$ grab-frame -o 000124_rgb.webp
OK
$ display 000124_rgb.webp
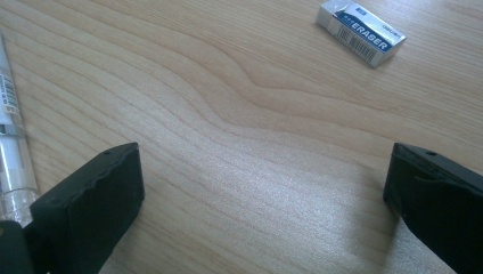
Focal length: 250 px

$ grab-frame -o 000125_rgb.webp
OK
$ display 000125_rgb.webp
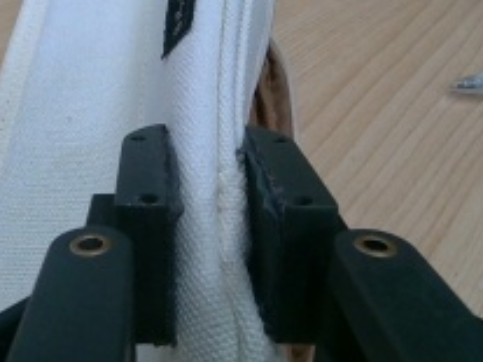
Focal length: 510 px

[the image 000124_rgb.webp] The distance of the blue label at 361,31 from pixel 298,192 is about 0.086 m.
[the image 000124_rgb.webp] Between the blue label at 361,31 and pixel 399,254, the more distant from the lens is the blue label at 361,31.
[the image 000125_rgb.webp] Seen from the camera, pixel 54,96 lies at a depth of 0.188 m.
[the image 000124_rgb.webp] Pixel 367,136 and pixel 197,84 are 0.081 m apart.
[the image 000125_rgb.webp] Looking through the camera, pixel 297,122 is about 0.234 m away.
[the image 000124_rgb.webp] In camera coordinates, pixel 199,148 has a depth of 0.105 m.
